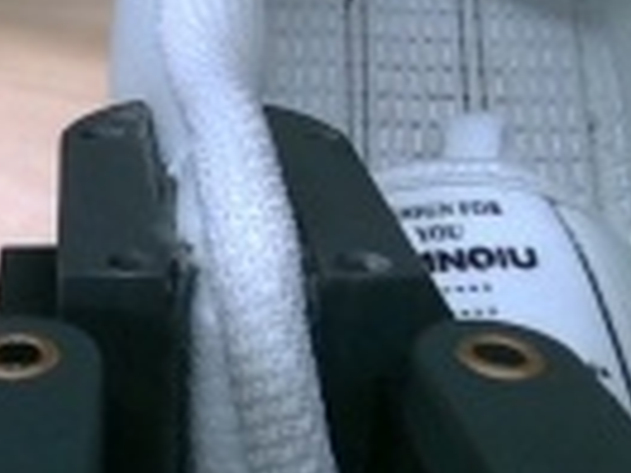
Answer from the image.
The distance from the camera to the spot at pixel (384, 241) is 3.4 inches.
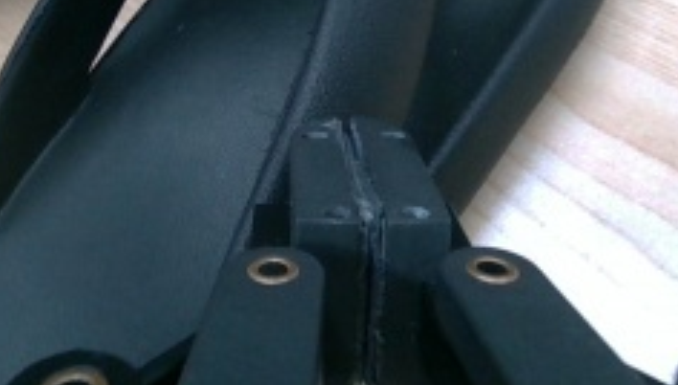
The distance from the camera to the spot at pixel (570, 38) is 5.8 inches.
